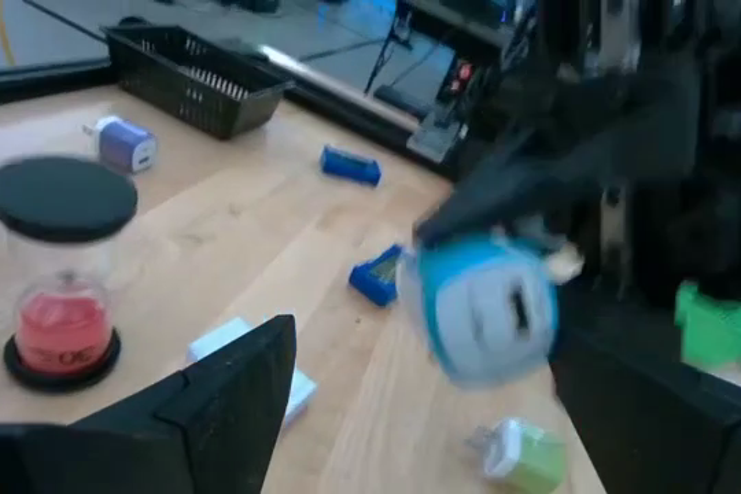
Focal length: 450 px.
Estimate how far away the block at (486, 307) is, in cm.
10.1
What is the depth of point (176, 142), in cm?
40.0
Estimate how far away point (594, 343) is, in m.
0.087
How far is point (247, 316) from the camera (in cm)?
27.4
